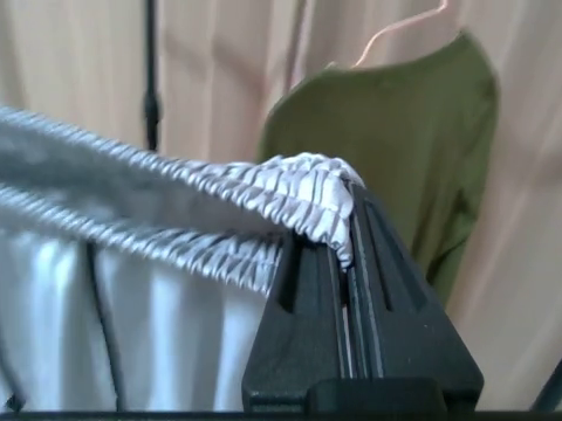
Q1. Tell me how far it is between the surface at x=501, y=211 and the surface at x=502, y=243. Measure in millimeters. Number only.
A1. 60

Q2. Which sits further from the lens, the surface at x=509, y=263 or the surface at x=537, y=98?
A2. surface at x=509, y=263

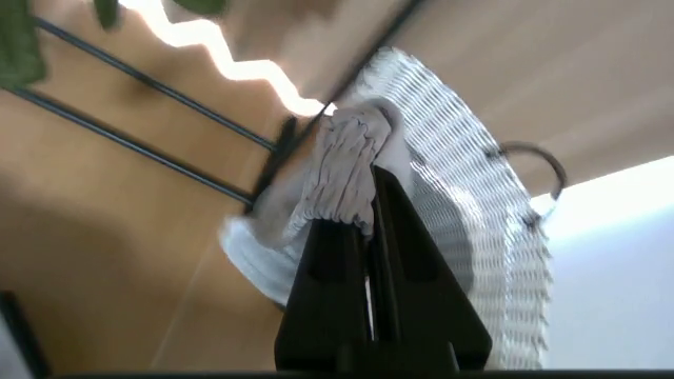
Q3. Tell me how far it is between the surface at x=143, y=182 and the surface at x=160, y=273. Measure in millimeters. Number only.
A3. 178

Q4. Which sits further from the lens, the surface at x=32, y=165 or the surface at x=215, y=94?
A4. surface at x=215, y=94

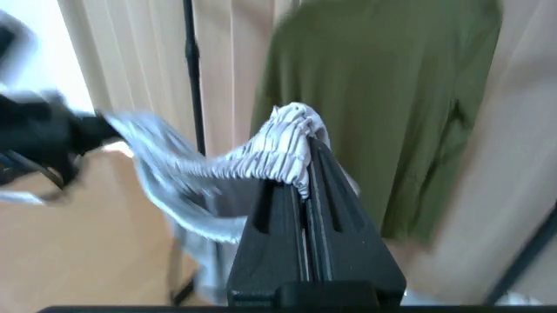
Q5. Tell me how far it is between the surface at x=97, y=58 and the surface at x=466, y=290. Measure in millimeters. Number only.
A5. 1380

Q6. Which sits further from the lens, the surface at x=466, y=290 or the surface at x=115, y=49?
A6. surface at x=115, y=49

